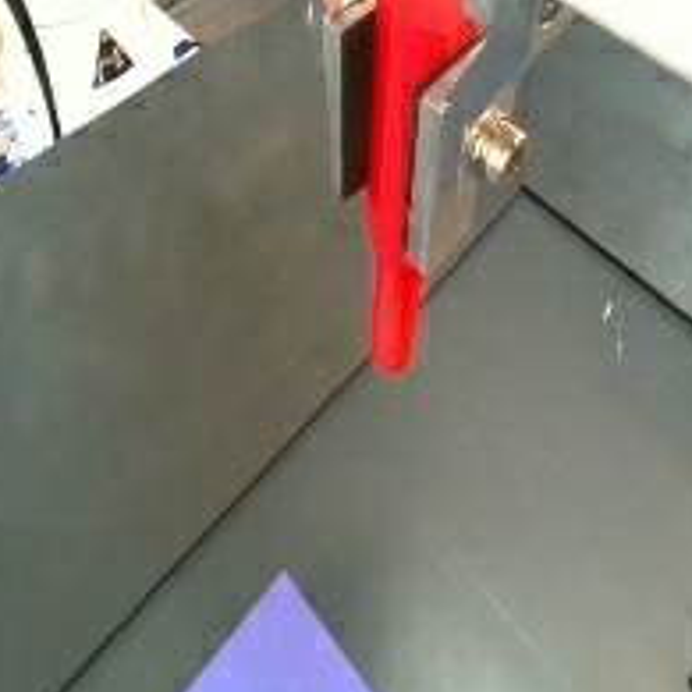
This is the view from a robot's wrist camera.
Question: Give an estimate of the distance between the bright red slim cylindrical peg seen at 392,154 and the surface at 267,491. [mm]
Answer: Roughly 302 mm.

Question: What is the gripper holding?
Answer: The gripper is holding a bright red object with a slim, rounded end between its metal jaws.

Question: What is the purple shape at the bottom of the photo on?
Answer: The purple shape is on the dark grey floor of the walled area.

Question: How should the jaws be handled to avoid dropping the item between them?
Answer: Keep the jaws closed until the item is safely supported where it should go.

